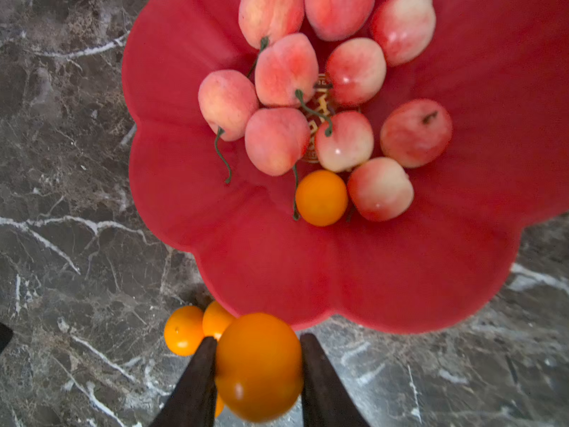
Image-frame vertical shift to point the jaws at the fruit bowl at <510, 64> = up
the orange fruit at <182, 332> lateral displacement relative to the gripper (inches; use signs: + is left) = 2.2
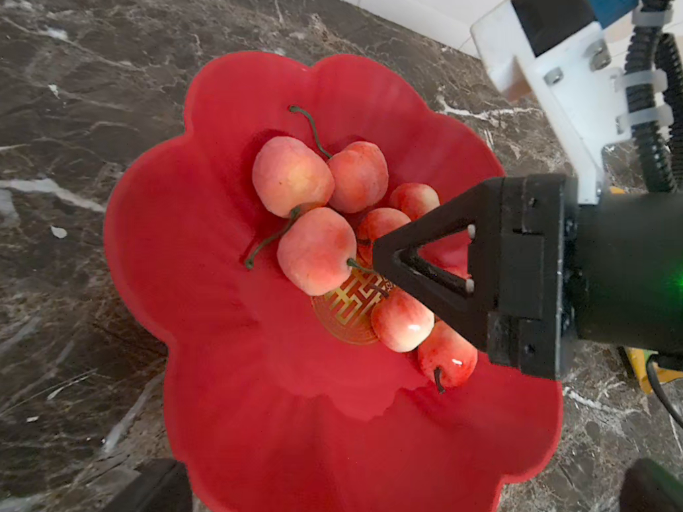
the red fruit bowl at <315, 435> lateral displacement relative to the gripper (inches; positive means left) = 1.6
